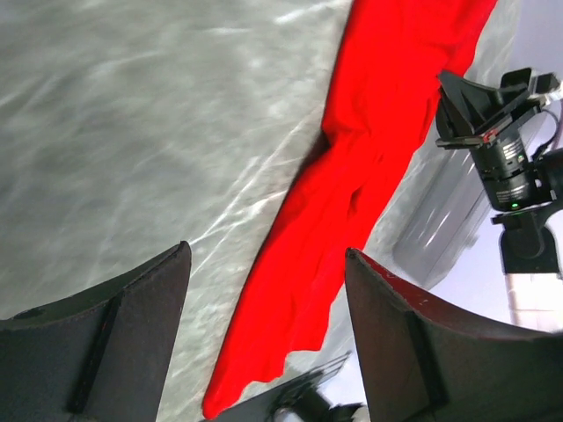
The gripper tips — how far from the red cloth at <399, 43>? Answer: ~22.9 cm
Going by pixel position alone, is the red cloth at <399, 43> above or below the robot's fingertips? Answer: above
